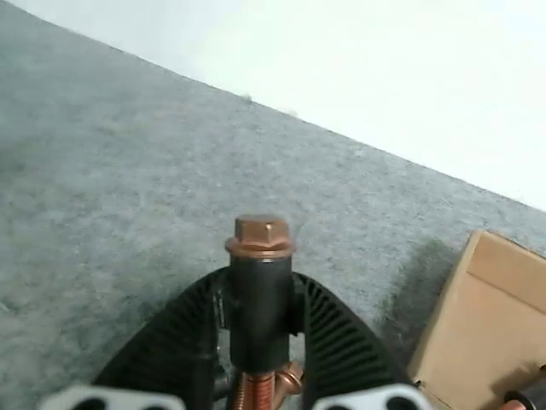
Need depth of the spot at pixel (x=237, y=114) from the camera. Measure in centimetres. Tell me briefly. The distance from the camera to the spot at pixel (x=237, y=114) is 43.8 cm.
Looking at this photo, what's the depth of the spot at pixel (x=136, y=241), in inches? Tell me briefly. The distance from the camera to the spot at pixel (x=136, y=241) is 10.3 in.
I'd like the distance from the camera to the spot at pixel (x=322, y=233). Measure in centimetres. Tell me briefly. The camera sees the spot at pixel (x=322, y=233) at a depth of 30.7 cm.
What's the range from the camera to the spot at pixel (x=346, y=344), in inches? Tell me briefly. The spot at pixel (x=346, y=344) appears at a camera distance of 3.6 in.
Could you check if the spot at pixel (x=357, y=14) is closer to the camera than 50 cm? yes
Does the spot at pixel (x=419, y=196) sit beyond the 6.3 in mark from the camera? yes
